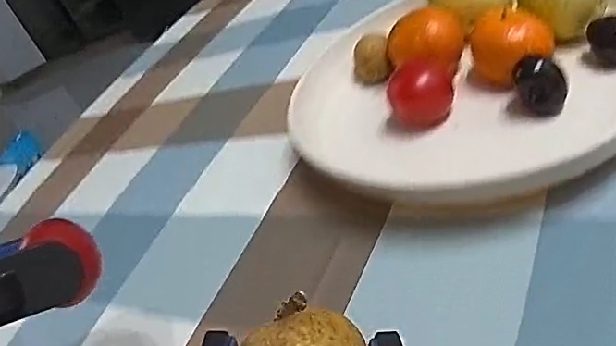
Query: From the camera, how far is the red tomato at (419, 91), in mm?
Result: 252 millimetres
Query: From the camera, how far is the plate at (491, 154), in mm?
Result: 234 millimetres
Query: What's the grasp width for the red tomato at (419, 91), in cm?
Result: 3.1 centimetres
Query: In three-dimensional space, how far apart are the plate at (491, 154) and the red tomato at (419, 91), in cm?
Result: 4.5 centimetres
